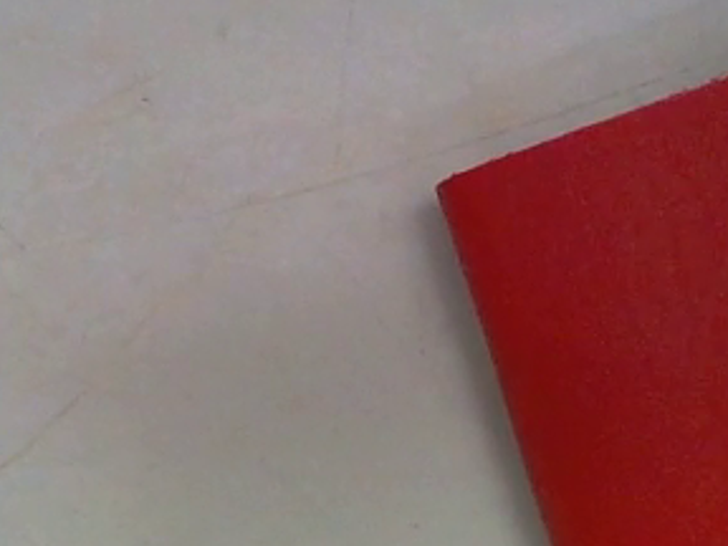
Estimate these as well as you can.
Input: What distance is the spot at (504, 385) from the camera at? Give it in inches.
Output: around 4.0 inches
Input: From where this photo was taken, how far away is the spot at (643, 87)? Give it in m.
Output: around 0.112 meters
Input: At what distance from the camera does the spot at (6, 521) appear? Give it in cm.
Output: around 10.0 centimeters
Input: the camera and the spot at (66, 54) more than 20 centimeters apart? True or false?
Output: false
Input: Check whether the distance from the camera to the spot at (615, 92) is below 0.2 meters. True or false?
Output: true
